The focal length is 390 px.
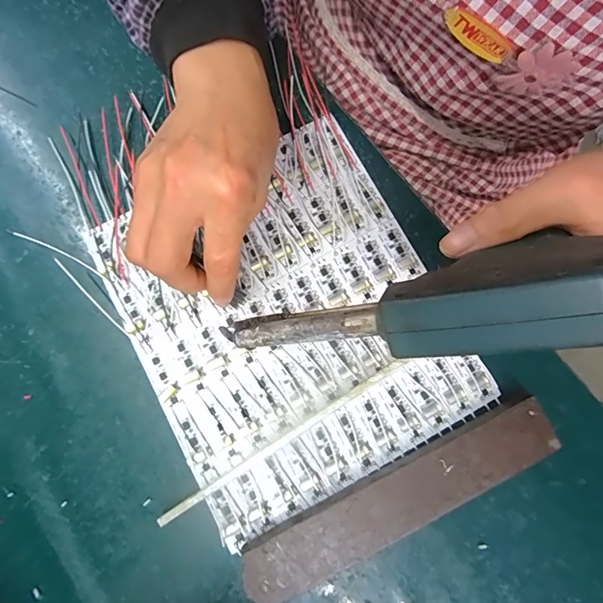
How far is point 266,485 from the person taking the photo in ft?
0.802

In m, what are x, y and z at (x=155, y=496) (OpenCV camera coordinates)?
(-0.090, 0.120, 0.247)

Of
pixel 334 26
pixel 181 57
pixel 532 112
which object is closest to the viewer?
pixel 181 57

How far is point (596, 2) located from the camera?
174mm

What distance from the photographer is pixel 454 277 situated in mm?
158

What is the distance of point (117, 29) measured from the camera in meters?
0.301

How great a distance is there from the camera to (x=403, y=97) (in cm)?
33.0

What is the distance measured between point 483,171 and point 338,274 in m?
0.185

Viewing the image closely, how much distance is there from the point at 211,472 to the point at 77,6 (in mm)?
360

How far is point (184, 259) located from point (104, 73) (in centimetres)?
19.0

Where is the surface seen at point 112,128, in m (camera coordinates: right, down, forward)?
(-0.139, -0.127, 0.290)

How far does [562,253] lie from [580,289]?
30 mm

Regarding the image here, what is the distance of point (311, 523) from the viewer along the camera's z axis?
226 mm

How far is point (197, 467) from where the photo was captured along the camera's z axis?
246mm

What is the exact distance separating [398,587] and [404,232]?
225 millimetres

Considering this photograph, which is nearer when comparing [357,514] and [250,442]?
[357,514]

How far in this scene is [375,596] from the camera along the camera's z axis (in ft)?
0.761

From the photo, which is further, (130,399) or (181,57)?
(130,399)

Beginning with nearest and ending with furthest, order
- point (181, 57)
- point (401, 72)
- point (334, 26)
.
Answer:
point (181, 57), point (401, 72), point (334, 26)

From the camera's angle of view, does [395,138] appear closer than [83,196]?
No

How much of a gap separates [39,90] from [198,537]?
1.091ft

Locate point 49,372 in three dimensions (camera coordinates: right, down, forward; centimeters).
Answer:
(-16.4, 4.6, 26.2)

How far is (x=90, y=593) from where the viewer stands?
234 mm
